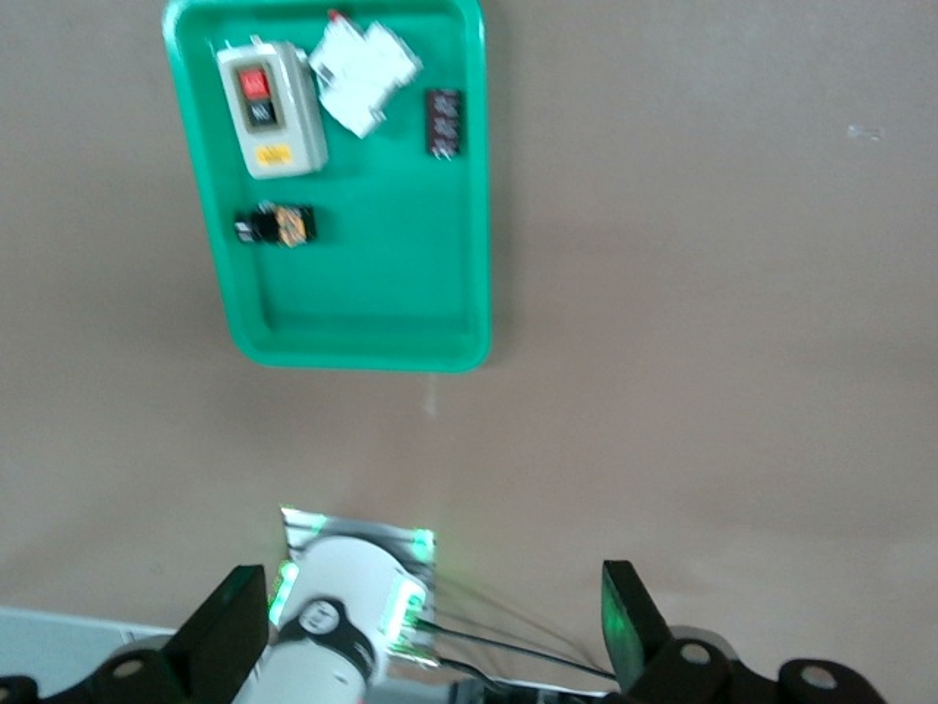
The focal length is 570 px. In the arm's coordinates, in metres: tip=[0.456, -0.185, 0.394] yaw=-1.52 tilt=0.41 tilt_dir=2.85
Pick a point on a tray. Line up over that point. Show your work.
Tray: pixel (389, 292)
Where the gripper would land: (522, 227)
Offset right in the picture ≈ -0.130 m
Offset up in the picture ≈ -0.065 m
Picture right, in the arm's axes = (cos(yaw), sin(yaw)) = (cos(-1.52), sin(-1.52)) = (0.051, -0.999)
Picture up, in the arm's axes = (-sin(yaw), cos(yaw)) = (0.999, 0.051)
Move = offset right × picture right + offset up × picture up = -0.130 × (0.051, -0.999) + (-0.065) × (0.999, 0.051) = (-0.072, 0.127) m
Target = tip + move = (0.456, -0.185) + (-0.072, 0.127) = (0.384, -0.058) m
Length of the move = √((-0.072)² + 0.127²) = 0.146 m
Lined up already (within 0.02 m)? 0.146 ≥ 0.02, so no
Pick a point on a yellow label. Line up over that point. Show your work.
Yellow label: pixel (271, 154)
Where the gripper would land: (522, 227)
Offset right in the picture ≈ -0.205 m
Offset up in the picture ≈ 0.071 m
Picture right, in the arm's axes = (cos(yaw), sin(yaw)) = (cos(-1.52), sin(-1.52)) = (0.051, -0.999)
Picture up, in the arm's axes = (-sin(yaw), cos(yaw)) = (0.999, 0.051)
Move = offset right × picture right + offset up × picture up = -0.205 × (0.051, -0.999) + 0.071 × (0.999, 0.051) = (0.060, 0.208) m
Target = tip + move = (0.456, -0.185) + (0.060, 0.208) = (0.516, 0.023) m
Length of the move = √(0.060² + 0.208²) = 0.216 m
Lined up already (within 0.02 m)? 0.216 ≥ 0.02, so no
